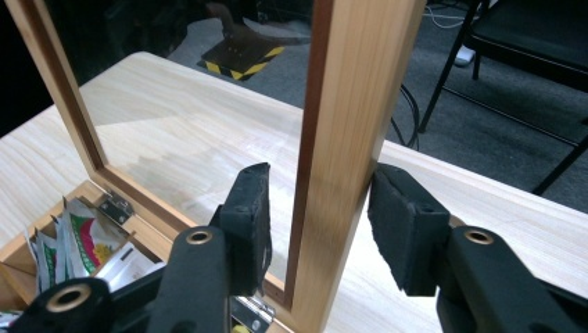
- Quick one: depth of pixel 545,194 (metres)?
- 0.99 metres.
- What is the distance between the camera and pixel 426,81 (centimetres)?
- 135 centimetres.
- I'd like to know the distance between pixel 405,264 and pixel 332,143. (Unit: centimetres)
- 4 centimetres.
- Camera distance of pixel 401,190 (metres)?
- 0.08 metres.
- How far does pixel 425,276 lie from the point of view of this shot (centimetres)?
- 8 centimetres.
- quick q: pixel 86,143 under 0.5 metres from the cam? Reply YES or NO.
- YES.
